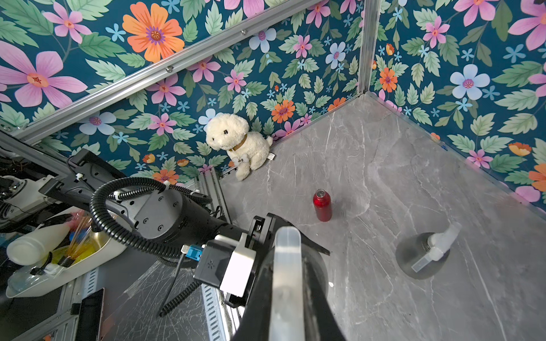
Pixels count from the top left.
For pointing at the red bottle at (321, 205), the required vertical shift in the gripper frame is down.
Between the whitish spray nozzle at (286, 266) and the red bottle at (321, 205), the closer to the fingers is the whitish spray nozzle.
